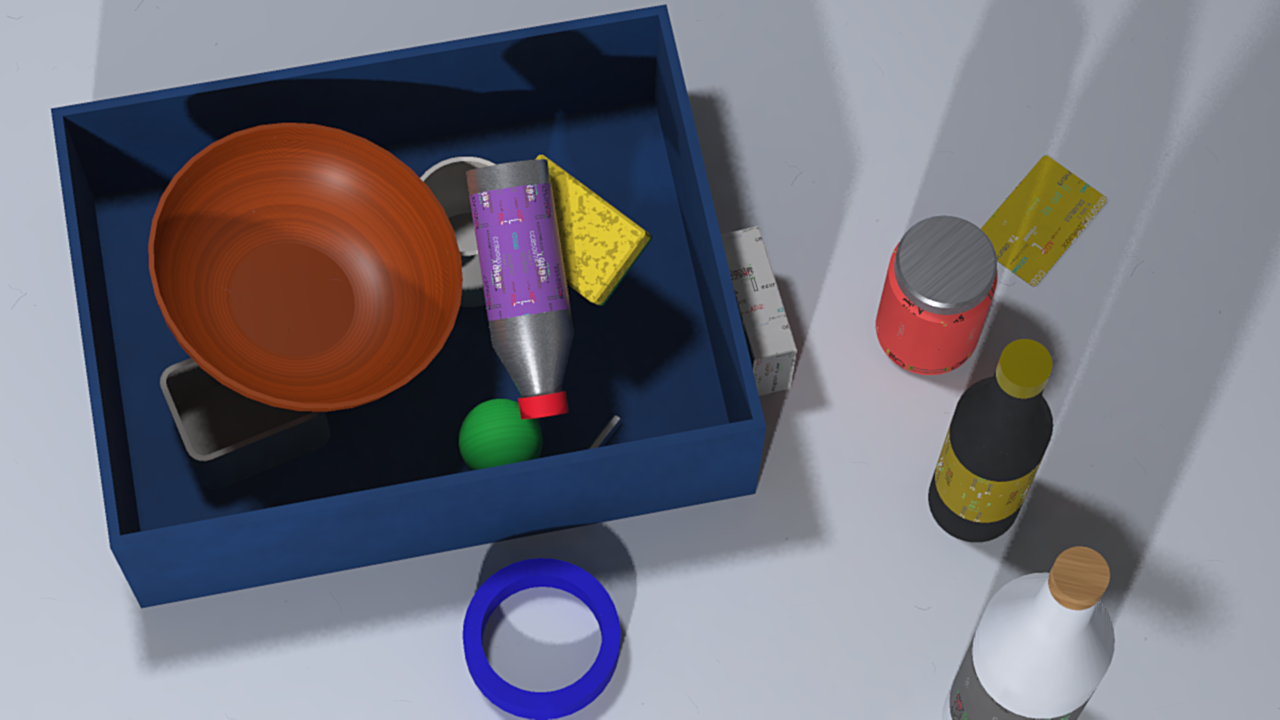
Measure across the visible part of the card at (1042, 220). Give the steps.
Physical span ~ 5.3 cm
Edge pixels: (1010, 194), (1070, 244)
Span in pixels = sqrt((1070 - 1010)**2 + (244 - 194)**2) = 78 px
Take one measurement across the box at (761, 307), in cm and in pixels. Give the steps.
Physical span ~ 10.9 cm
Edge pixels: (743, 229), (781, 390)
Span in pixels = sqrt((781 - 743)**2 + (390 - 229)**2) = 165 px
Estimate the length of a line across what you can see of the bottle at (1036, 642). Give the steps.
Physical span ~ 7.5 cm
Edge pixels: (982, 618), (1105, 673)
Span in pixels = sqrt((1105 - 982)**2 + (673 - 618)**2) = 135 px
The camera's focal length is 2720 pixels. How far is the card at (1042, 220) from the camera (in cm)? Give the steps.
Depth = focal length * physical span / span in pixels = 2720 * 5.3 / 78 = 184.8 cm
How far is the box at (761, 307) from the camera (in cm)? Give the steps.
Depth = focal length * physical span / span in pixels = 2720 * 10.9 / 165 = 179.7 cm
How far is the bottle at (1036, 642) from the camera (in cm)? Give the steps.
Depth = focal length * physical span / span in pixels = 2720 * 7.5 / 135 = 151.1 cm
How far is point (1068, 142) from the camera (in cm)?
186.6
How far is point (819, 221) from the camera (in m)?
1.841
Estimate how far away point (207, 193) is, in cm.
170.9
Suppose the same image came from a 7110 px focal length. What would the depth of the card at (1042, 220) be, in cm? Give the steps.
Depth = focal length * physical span / span in pixels = 7110 * 5.3 / 78 = 483.1 cm
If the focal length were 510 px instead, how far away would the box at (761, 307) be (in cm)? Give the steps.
Depth = focal length * physical span / span in pixels = 510 * 10.9 / 165 = 33.7 cm
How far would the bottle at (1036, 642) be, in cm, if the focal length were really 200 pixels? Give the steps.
Depth = focal length * physical span / span in pixels = 200 * 7.5 / 135 = 11.1 cm
